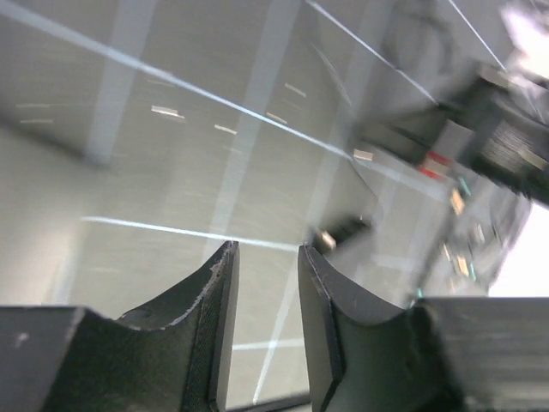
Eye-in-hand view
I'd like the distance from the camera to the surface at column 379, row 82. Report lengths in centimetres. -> Roughly 36.2cm.
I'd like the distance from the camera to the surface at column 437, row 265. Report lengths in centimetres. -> Roughly 53.5cm.
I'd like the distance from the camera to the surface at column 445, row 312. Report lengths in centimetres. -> Roughly 3.3cm.
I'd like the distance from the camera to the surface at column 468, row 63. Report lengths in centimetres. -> Roughly 45.3cm.
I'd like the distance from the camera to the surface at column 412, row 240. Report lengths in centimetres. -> Roughly 47.5cm.
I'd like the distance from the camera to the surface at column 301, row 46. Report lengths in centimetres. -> Roughly 29.4cm.
